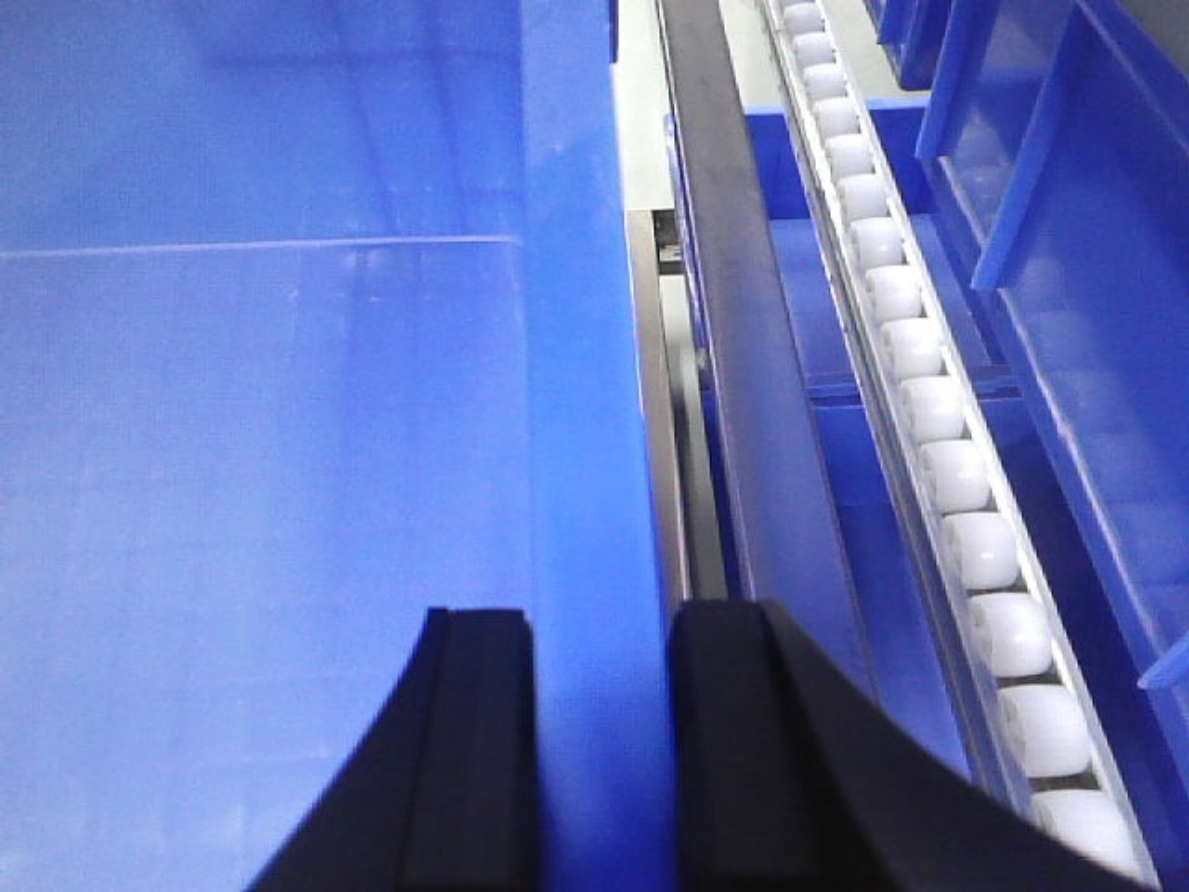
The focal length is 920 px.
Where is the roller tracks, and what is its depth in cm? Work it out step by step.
Pixel: (939, 467)
Edge pixels: (886, 469), (986, 431)
Span in the image = √((986 − 886)² + (469 − 431)²) = 107 px
True span ≈ 4.6 cm
Distance = focal length × true span / span in the image = 920 × 4.6 / 107 = 39.6 cm
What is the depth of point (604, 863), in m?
0.093
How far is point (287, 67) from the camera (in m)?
0.261
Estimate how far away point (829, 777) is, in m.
0.077
